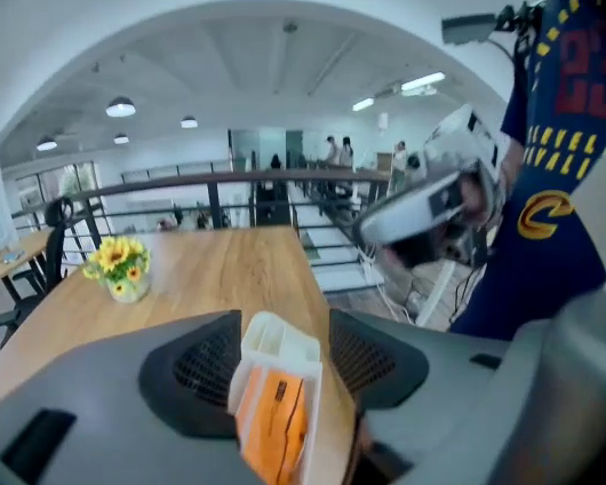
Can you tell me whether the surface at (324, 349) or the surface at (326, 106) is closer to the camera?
surface at (324, 349)
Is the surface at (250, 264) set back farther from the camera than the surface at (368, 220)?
Yes
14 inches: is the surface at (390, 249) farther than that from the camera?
No
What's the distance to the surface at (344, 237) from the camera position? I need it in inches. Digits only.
85.4
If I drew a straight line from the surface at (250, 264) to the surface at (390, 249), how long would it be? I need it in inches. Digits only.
19.4
